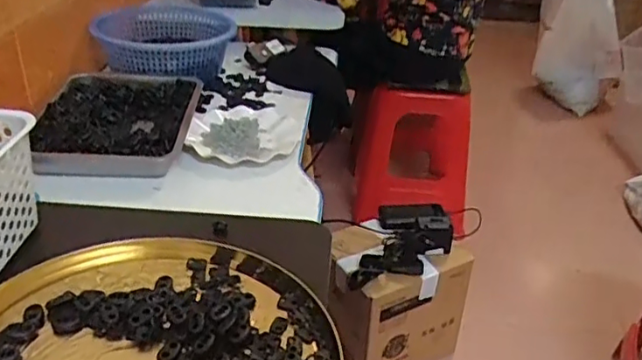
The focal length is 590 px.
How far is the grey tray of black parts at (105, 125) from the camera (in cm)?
97.7
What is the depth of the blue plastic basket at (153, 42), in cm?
121.6
